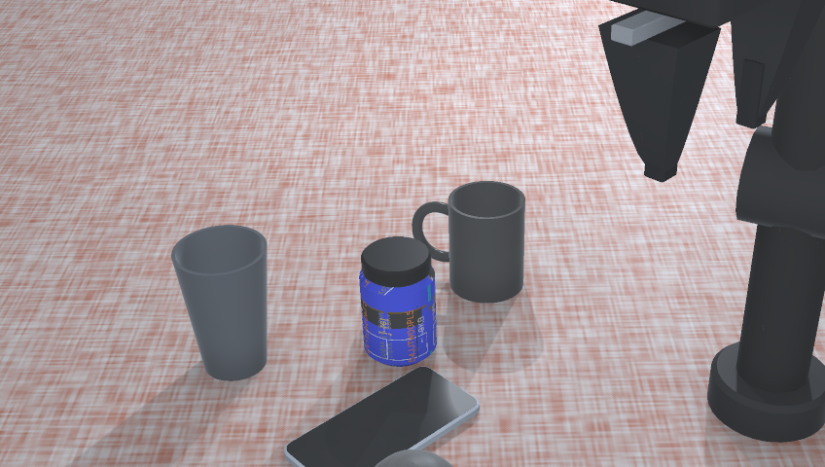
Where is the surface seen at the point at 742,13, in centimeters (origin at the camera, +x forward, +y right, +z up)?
(38.5, 11.4, 7.6)

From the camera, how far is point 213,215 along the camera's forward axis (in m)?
1.13

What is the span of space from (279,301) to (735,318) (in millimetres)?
399

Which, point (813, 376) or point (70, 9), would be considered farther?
point (70, 9)

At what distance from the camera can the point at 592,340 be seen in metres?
0.93

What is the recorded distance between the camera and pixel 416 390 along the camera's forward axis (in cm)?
87.2

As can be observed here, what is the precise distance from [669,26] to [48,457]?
62.0 centimetres

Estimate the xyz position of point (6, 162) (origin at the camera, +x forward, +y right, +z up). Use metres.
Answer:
(1.250, -0.457, 0.079)

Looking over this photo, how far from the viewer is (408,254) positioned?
882 mm

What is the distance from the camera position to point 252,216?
1.13m

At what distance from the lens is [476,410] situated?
854mm

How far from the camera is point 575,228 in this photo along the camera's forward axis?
1088mm

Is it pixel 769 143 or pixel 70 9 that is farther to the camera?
pixel 70 9

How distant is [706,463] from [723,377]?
6.8cm

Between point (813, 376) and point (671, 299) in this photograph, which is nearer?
point (813, 376)

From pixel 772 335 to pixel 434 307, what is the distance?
0.26m

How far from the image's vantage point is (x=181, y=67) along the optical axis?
1.47 metres
